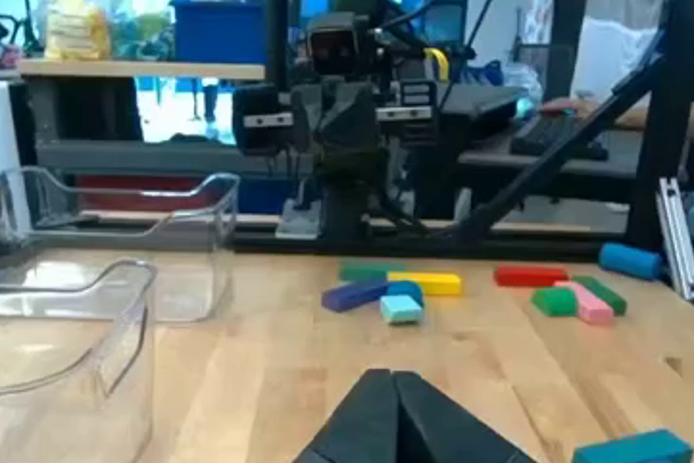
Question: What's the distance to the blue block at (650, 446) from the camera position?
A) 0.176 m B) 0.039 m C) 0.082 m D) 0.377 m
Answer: D

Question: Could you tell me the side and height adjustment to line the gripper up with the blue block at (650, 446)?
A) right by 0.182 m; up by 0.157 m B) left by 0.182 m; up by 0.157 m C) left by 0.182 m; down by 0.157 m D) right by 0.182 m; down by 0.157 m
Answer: D

